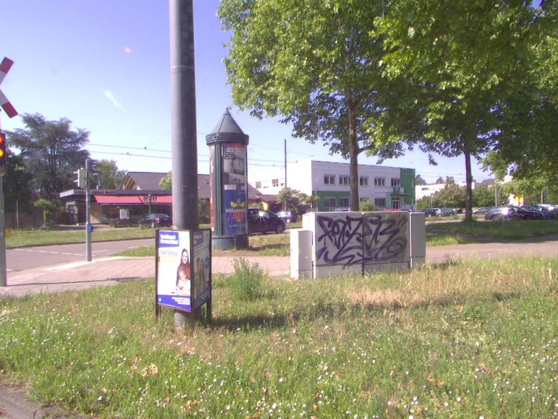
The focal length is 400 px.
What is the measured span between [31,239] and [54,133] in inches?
2083

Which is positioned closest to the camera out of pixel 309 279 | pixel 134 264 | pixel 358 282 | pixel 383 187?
pixel 358 282

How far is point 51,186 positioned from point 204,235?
77263mm

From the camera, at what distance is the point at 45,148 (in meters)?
69.2

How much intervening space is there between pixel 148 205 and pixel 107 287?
169 feet

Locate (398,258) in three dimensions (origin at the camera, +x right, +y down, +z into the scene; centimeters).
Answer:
(272, 106, 901)

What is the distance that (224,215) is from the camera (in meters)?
15.4

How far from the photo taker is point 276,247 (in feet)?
52.8

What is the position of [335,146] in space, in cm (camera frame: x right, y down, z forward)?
(352, -370, 2441)

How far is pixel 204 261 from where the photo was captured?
189 inches

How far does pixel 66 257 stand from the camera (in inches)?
566

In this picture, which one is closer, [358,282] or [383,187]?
[358,282]

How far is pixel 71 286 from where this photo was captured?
8370 mm

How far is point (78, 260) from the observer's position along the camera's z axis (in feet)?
44.0

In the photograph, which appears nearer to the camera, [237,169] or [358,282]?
[358,282]

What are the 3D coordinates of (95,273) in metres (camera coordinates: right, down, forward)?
(-4.69, 1.58, 10.24)

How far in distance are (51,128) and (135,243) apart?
6034 centimetres

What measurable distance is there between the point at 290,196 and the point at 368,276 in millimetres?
44578

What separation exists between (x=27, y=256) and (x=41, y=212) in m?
35.2

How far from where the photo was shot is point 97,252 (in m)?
15.9

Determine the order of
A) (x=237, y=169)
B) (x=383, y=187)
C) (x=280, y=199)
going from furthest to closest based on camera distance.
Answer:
(x=383, y=187) → (x=280, y=199) → (x=237, y=169)

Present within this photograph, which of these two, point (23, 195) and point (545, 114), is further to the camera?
point (23, 195)

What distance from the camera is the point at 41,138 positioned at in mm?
65434
